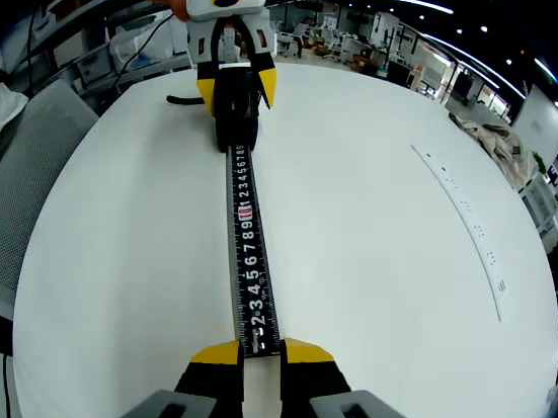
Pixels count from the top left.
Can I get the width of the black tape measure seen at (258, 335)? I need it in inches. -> around 0.9 inches
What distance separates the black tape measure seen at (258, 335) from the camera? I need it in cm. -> around 11.5 centimetres
